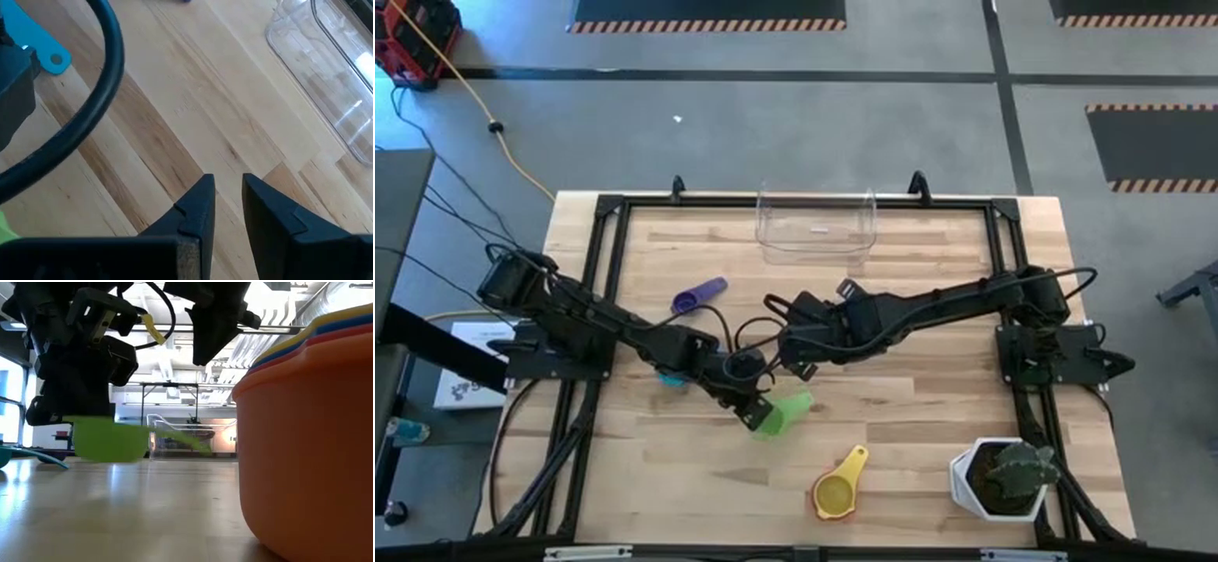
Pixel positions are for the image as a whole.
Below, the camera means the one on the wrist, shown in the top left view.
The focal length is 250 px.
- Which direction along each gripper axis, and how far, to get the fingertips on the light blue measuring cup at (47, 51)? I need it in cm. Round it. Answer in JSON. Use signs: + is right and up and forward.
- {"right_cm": -17, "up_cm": 5, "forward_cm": 17}
